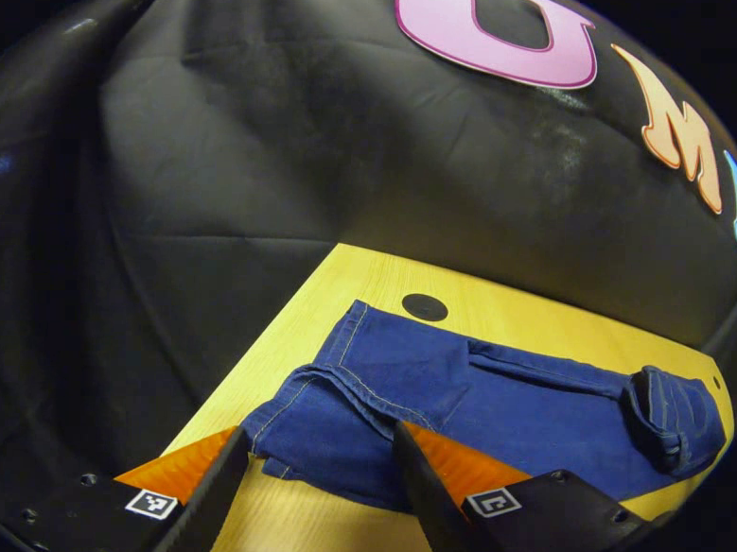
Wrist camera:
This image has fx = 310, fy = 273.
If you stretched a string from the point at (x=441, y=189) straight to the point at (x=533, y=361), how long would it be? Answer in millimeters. around 279 millimetres
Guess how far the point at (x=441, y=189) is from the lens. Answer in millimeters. around 406 millimetres
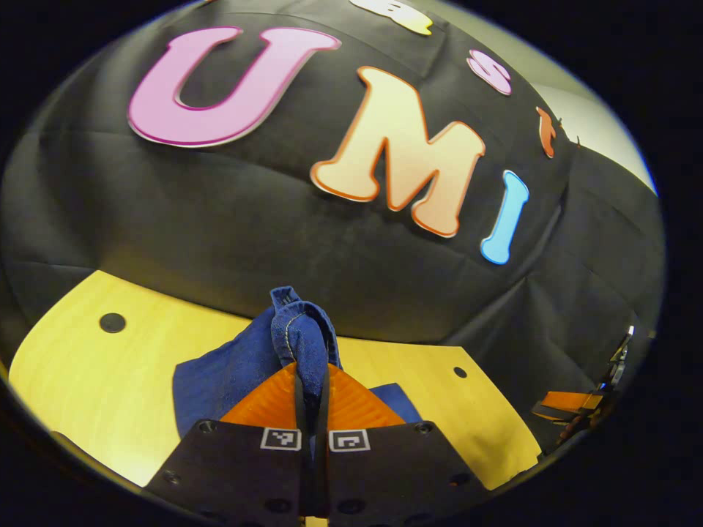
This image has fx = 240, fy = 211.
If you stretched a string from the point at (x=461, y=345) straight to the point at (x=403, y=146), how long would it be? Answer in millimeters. around 661 millimetres
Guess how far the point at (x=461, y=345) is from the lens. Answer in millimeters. around 658 millimetres
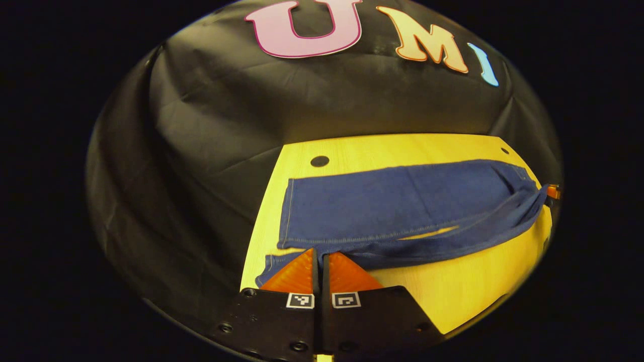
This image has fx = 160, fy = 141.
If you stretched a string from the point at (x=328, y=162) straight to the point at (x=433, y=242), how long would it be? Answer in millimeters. around 326 millimetres
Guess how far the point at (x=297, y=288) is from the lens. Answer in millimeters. around 76 millimetres
